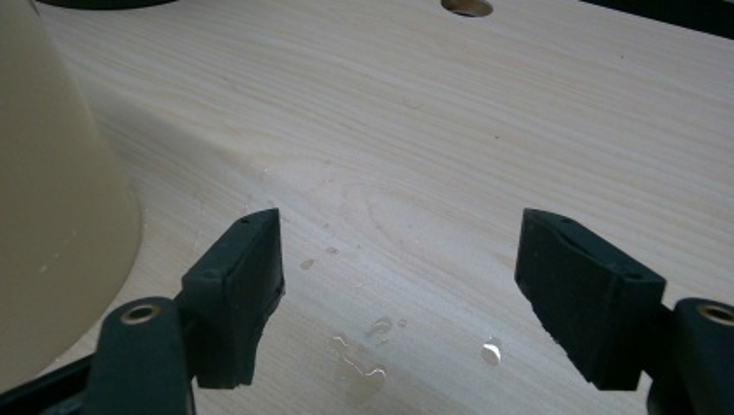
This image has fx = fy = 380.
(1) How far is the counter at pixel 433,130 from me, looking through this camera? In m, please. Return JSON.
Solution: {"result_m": 0.233}
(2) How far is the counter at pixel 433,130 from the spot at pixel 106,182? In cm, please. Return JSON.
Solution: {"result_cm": 17.2}
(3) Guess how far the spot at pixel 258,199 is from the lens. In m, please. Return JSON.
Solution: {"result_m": 0.190}
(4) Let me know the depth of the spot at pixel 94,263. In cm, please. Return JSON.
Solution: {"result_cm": 13.9}
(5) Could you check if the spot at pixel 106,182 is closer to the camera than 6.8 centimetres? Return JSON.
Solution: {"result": false}
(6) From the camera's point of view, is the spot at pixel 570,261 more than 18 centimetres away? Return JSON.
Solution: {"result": false}
